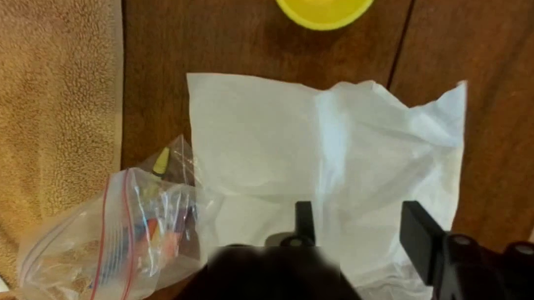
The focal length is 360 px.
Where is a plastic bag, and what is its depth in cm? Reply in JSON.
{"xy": [117, 248], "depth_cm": 19.6}
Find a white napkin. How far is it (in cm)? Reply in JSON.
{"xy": [294, 142], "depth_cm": 22.1}
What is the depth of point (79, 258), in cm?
25.6
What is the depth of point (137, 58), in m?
0.238
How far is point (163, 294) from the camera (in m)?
0.310
